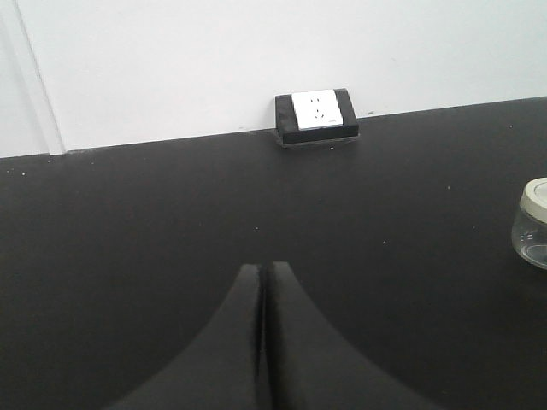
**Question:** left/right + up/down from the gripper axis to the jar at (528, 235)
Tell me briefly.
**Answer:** Move 28.6 cm right and 14.4 cm down.

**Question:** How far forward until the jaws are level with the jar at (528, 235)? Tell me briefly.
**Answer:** About 29.6 cm along the axis.

